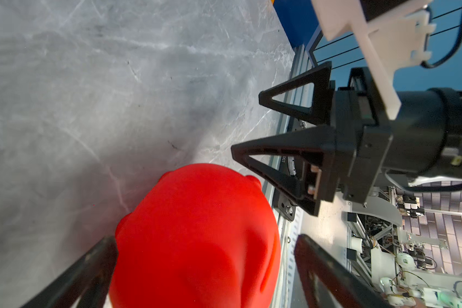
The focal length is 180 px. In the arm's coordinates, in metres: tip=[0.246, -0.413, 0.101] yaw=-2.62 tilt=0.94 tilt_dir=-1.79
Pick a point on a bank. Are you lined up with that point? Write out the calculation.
Bank: pixel (195, 235)
Going straight down, the gripper lands at: (139, 217)
Gap right in the picture ≈ -0.006 m (measured in the arm's xy plane; from this camera angle, the point appears right of the landing spot)
Gap up in the picture ≈ 0.004 m
Picture right, in the arm's axes = (cos(yaw), sin(yaw)) = (cos(-2.62), sin(-2.62)) = (-0.867, -0.498)
Picture up, in the arm's axes = (-sin(yaw), cos(yaw)) = (0.498, -0.867)
Move = gap right × picture right + gap up × picture up = -0.006 × (-0.867, -0.498) + 0.004 × (0.498, -0.867) = (0.007, 0.000) m
Goal = tip + move = (0.246, -0.413) + (0.007, 0.000) = (0.253, -0.413) m
Distance to move = √(0.007² + 0.000²) = 0.007 m
Lined up (within 0.02 m)? 0.007 < 0.02, so yes
